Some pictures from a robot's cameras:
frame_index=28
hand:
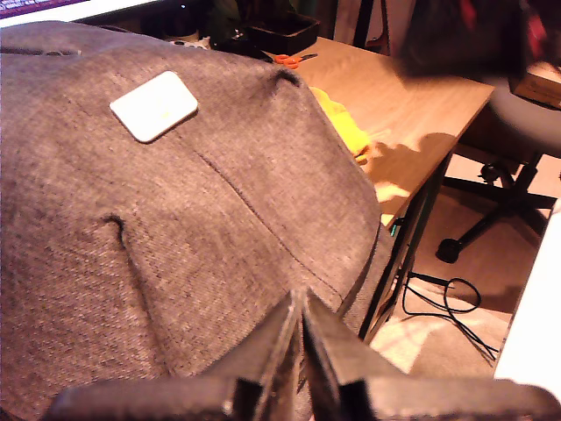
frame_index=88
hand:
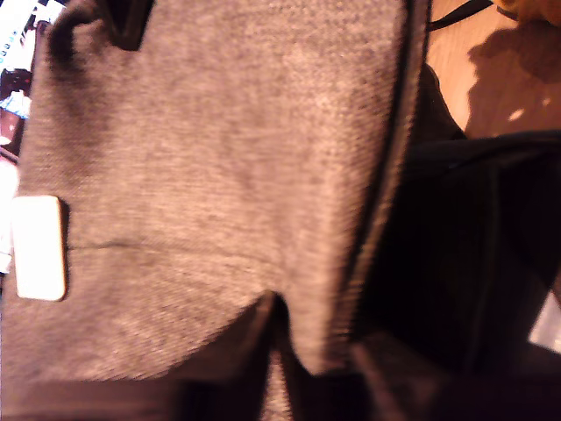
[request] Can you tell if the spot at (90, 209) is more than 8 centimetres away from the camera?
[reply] Yes.
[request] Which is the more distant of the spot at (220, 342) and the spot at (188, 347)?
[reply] The spot at (188, 347).
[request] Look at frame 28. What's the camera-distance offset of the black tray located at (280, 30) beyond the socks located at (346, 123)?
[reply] 25.2 centimetres.
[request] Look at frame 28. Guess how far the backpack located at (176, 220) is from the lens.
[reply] 18.5 centimetres.
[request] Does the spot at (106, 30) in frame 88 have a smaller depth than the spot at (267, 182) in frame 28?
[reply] Yes.
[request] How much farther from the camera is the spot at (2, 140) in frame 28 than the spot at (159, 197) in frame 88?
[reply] 4.5 centimetres.
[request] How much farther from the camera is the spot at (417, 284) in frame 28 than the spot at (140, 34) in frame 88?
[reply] 127.4 centimetres.
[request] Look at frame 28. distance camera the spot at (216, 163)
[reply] 22.7 centimetres.
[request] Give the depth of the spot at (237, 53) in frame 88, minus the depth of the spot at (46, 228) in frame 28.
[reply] -4.4 centimetres.
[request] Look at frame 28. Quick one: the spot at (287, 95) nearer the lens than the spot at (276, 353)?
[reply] No.
